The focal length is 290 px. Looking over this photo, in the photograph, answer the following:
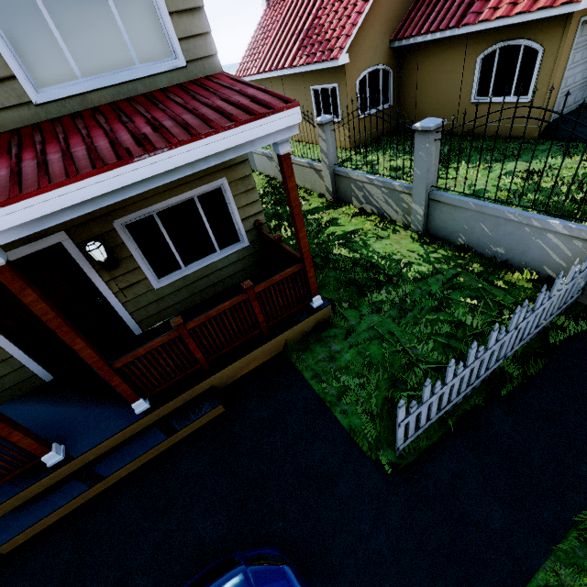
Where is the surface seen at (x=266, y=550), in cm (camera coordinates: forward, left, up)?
(270, 25, -236)

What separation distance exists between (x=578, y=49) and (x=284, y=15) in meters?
13.0

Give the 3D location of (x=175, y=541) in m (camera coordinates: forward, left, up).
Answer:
(3.38, 1.36, -2.86)

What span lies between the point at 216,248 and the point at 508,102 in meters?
11.2

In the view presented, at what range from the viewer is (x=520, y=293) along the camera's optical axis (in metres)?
5.06

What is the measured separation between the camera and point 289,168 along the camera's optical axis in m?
3.80

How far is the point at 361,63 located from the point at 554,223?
35.3 feet

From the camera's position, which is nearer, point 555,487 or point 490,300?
point 555,487

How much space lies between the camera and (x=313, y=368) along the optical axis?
15.6 feet

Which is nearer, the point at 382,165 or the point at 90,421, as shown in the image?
the point at 90,421

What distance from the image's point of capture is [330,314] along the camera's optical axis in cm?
539

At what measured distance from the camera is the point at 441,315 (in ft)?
16.6

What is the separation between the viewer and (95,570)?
3.31 meters

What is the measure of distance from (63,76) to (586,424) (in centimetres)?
765

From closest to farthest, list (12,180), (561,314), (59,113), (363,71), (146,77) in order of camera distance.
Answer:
(12,180) → (59,113) → (146,77) → (561,314) → (363,71)

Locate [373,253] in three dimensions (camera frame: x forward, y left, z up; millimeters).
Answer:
(6773, -1852, 921)

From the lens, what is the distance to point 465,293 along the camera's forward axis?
5.21m

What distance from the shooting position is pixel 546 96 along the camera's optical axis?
9062 mm

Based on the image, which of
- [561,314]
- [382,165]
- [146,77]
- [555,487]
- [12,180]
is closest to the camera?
[12,180]

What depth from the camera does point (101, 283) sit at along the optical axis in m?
4.96

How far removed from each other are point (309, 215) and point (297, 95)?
9.48 metres

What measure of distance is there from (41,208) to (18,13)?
266 cm

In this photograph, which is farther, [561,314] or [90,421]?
[561,314]
